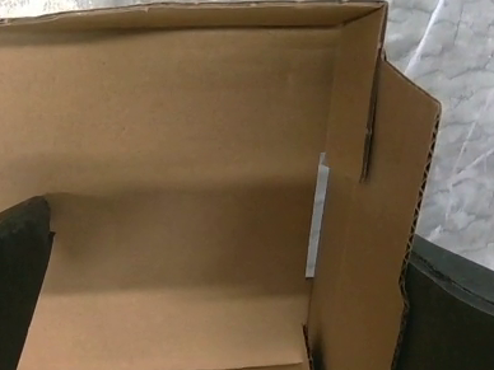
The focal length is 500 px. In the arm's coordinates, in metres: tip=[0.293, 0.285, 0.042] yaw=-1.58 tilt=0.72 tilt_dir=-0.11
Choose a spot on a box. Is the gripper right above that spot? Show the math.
Box: pixel (113, 102)
Spot straight below the gripper: (191, 201)
Error right in the image ~ -0.022 m
Error up in the image ~ 0.033 m
Image right, in the arm's axes = (cos(yaw), sin(yaw)) = (cos(-1.58), sin(-1.58)) = (-0.009, -1.000)
Image up, in the arm's axes = (-sin(yaw), cos(yaw)) = (1.000, -0.009)
Move = error right * image right + error up * image up = -0.022 * (-0.009, -1.000) + 0.033 * (1.000, -0.009) = (0.033, 0.022) m
Goal = tip + move = (0.293, 0.285) + (0.033, 0.022) = (0.326, 0.307) m
Length of the move = sqrt(0.033**2 + 0.022**2) = 0.040 m
Lined up (within 0.02 m)? 0.040 >= 0.02, so no
